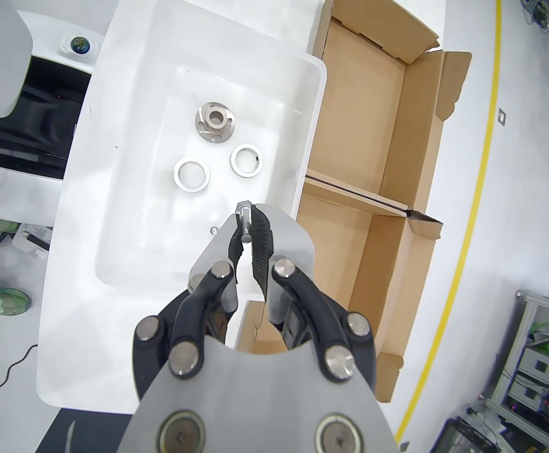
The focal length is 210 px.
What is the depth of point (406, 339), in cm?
50.4
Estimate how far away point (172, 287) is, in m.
0.247
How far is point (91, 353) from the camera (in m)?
0.286
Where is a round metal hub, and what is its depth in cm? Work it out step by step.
Location: (216, 120)
Edges: (195, 116), (233, 129)
Apparent size = √((233 - 195)² + (129 - 116)²) = 40 px
Real size ≈ 5.4 cm
Distance = focal length · real size / apparent size = 210 · 5.4 / 40 = 28.4 cm
